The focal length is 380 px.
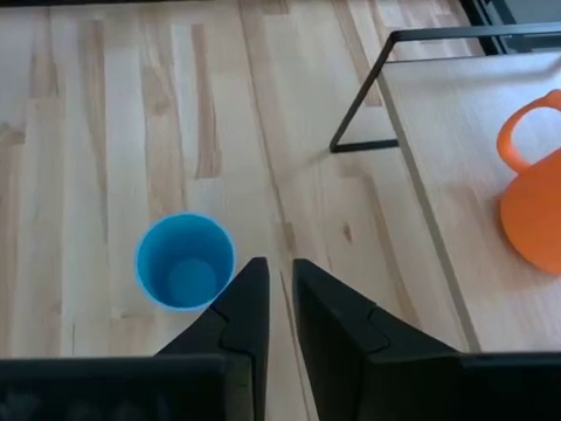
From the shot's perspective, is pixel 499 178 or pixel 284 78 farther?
pixel 284 78

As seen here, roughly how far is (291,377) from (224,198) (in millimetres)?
199

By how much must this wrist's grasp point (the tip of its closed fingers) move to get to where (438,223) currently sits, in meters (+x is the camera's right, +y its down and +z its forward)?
(0.114, -0.008, 0.181)

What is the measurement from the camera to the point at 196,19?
0.52m

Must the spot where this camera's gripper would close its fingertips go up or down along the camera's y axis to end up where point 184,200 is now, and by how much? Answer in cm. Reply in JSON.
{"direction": "up", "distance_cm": 3.0}

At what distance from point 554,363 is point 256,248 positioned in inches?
14.97

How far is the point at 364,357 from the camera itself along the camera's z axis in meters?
0.06

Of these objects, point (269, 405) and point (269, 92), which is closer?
point (269, 405)

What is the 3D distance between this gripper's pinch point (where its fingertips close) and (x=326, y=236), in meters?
0.33

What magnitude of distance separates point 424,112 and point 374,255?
6.71 inches

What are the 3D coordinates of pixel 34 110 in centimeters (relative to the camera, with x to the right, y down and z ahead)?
(-29.2, -11.9, 42.8)

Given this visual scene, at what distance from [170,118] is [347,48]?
0.27 m

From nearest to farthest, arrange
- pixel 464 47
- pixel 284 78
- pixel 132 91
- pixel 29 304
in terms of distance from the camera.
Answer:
1. pixel 29 304
2. pixel 132 91
3. pixel 284 78
4. pixel 464 47

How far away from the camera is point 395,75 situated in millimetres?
338

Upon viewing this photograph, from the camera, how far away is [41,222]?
15.09 inches

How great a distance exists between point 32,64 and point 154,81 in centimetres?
15.4

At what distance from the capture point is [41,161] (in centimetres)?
40.7

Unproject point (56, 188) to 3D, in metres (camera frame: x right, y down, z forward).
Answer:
(-0.246, -0.024, 0.399)

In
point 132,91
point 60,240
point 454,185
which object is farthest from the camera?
point 132,91

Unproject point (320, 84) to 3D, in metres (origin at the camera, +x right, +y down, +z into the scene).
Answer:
(0.053, -0.167, 0.511)

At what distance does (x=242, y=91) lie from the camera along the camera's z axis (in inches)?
19.17

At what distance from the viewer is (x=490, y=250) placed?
0.29m

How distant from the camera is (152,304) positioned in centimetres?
37.4

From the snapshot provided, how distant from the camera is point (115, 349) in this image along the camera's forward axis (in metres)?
0.35

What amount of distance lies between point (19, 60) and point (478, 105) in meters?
0.52

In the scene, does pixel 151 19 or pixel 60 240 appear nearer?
pixel 60 240

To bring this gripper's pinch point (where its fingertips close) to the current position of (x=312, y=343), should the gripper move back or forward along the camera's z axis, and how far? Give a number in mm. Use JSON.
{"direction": "back", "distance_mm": 19}
